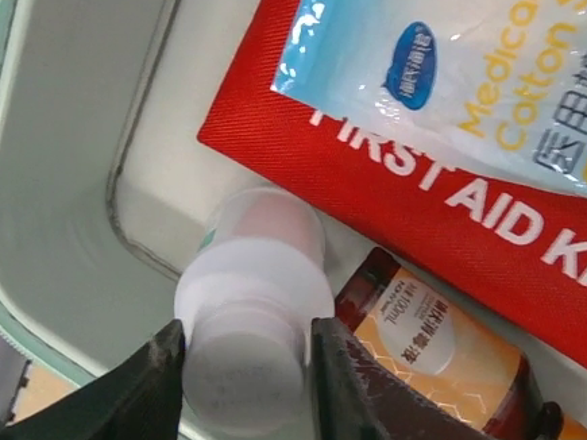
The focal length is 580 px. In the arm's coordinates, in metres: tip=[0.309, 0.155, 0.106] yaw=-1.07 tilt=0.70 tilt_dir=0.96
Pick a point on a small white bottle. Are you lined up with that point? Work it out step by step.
Small white bottle: pixel (255, 289)
Spot straight below the gripper: (258, 331)
Error right in the picture ≈ 0.002 m
Error up in the picture ≈ 0.014 m
Picture right, in the arm's axes = (cos(yaw), sin(yaw)) = (cos(-1.07), sin(-1.07)) = (0.480, -0.877)
Picture up, in the arm's axes = (-sin(yaw), cos(yaw)) = (0.877, 0.480)
Move = error right × picture right + error up × picture up = 0.002 × (0.480, -0.877) + 0.014 × (0.877, 0.480) = (0.013, 0.005) m
Goal = tip + move = (0.309, 0.155) + (0.013, 0.005) = (0.322, 0.160) m
Distance to move = √(0.013² + 0.005²) = 0.014 m
Lined up (within 0.02 m)? 0.014 < 0.02, so yes
